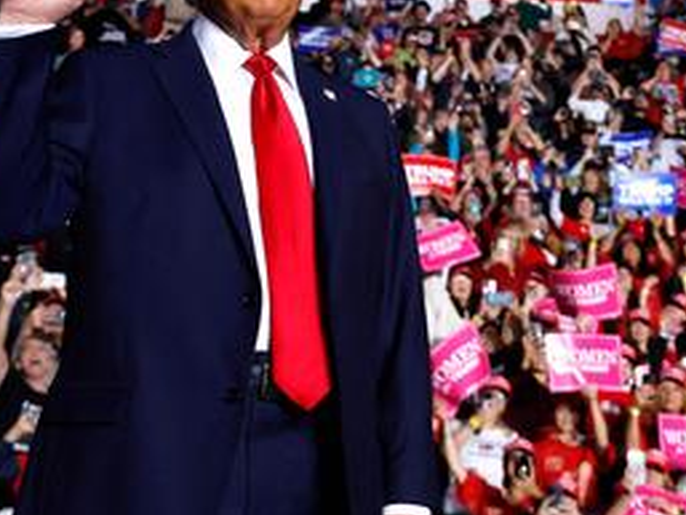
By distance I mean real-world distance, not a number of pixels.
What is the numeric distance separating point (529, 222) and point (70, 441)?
282 inches

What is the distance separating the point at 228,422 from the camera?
176 centimetres

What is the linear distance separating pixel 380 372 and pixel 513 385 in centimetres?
560

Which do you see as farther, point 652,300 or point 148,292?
point 652,300

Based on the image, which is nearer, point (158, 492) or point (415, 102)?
point (158, 492)

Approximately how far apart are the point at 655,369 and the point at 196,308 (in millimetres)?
6397

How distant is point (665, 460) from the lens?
7.15m

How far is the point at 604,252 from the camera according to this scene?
30.1 ft

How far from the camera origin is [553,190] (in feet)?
32.5

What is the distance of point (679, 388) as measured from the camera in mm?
7453

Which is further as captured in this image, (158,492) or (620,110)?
(620,110)

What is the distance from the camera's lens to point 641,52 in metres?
12.9

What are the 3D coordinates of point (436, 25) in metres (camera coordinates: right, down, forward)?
(0.60, -1.49, 11.83)

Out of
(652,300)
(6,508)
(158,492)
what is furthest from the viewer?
(652,300)

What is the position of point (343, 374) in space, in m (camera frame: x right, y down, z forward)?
(0.00, 0.12, 1.82)

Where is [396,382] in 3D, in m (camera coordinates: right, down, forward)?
(0.06, 0.13, 1.97)

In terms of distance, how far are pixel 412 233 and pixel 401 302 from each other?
0.08m

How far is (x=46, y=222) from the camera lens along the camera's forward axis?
5.80ft

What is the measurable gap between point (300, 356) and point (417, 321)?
254 millimetres

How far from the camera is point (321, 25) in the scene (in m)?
11.2

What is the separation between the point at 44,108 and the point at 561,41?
35.3ft

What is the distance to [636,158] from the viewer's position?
10165mm

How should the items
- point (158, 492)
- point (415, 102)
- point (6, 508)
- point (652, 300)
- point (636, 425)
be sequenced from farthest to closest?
point (415, 102)
point (652, 300)
point (636, 425)
point (6, 508)
point (158, 492)
